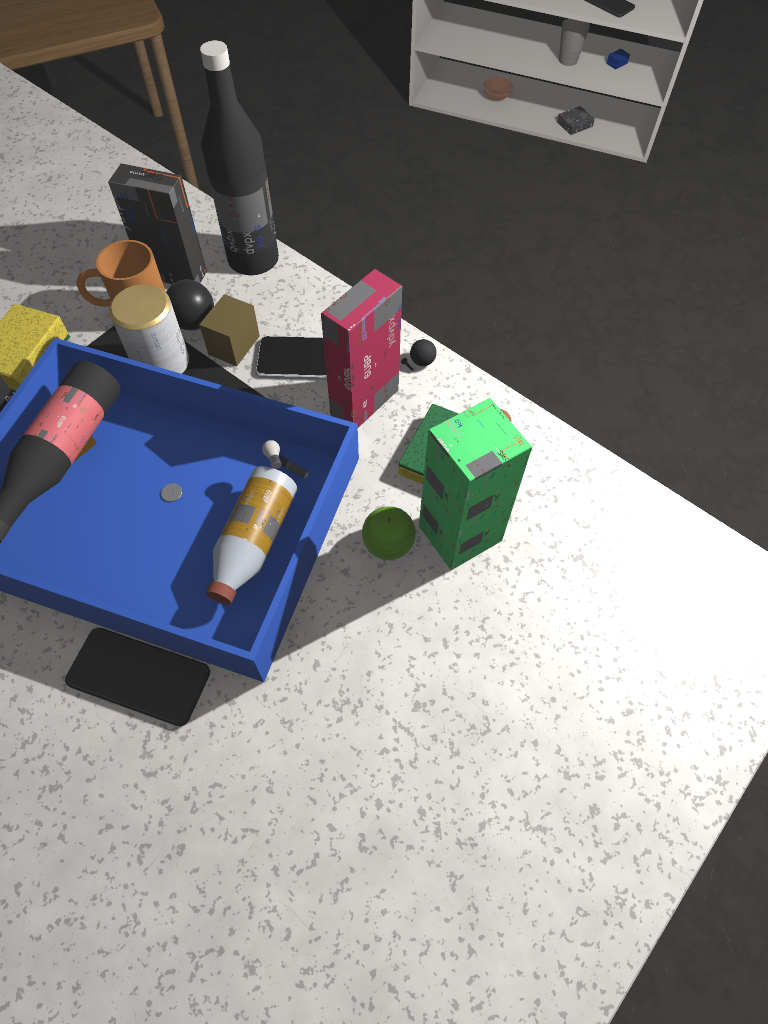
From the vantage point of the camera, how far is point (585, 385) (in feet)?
5.977

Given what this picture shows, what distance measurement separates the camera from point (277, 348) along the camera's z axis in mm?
1009

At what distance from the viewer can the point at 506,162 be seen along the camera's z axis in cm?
222.5

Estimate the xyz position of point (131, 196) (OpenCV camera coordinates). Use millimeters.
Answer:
(-322, -402, 951)

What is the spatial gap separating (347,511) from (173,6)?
2570 millimetres

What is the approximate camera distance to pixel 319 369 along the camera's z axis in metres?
0.992

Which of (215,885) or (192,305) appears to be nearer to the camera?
(215,885)

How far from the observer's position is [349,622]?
83.0cm

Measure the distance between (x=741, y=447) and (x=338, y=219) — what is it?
1.229 meters

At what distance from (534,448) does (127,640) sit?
0.535 metres

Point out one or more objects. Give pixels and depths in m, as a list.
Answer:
- coin [171, 492]: 0.902 m
- box [471, 481]: 0.689 m

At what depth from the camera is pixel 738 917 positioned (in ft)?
4.173

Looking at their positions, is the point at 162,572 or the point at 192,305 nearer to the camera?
the point at 162,572

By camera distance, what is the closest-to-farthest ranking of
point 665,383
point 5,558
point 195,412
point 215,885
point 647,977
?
point 215,885 < point 5,558 < point 195,412 < point 647,977 < point 665,383

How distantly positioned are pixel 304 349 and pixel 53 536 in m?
0.398

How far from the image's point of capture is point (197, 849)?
0.718 m

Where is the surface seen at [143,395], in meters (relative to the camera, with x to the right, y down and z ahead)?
(-0.310, -0.150, 0.963)

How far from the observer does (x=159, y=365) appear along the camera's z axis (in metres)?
0.955
